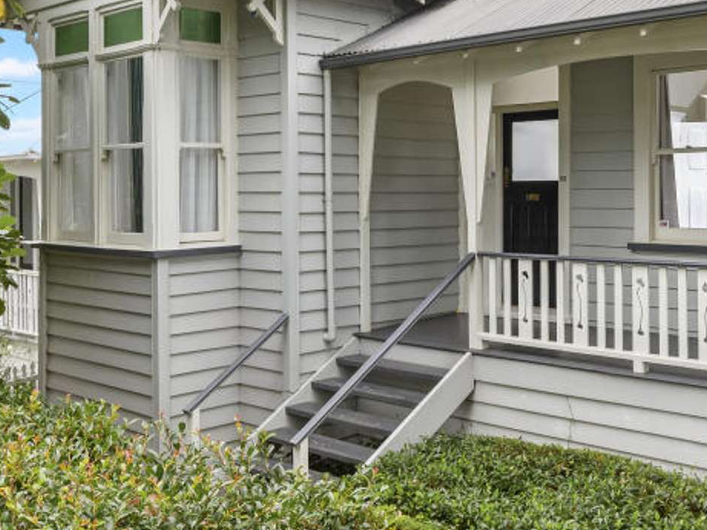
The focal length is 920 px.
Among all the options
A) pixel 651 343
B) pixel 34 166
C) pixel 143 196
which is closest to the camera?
pixel 651 343

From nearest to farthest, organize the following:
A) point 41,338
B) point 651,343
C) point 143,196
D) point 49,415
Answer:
point 49,415, point 651,343, point 143,196, point 41,338

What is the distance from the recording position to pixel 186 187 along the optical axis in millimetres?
8306

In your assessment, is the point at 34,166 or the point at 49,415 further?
the point at 34,166

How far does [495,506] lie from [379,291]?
3445mm

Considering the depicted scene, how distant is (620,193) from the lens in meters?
8.08

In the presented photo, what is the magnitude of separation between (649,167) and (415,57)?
2283mm

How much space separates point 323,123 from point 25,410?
14.3 feet

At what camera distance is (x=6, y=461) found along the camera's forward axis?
10.7 feet

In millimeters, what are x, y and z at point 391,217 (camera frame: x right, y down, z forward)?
(380, -463, 8863)

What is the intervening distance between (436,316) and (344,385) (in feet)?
7.20

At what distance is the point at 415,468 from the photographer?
6.40 m

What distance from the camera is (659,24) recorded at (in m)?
5.99

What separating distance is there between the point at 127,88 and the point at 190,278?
1.82 meters

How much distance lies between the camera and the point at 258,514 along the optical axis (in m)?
2.62

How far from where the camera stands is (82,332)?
9325mm

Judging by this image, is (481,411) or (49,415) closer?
(49,415)

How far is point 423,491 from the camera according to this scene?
5947 millimetres

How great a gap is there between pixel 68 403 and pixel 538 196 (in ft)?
18.4

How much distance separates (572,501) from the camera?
5.55 m

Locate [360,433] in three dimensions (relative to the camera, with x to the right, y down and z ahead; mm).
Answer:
(72, 1354, 7530)

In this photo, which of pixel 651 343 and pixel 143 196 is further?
pixel 143 196

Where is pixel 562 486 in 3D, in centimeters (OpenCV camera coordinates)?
(136, 143, 588)
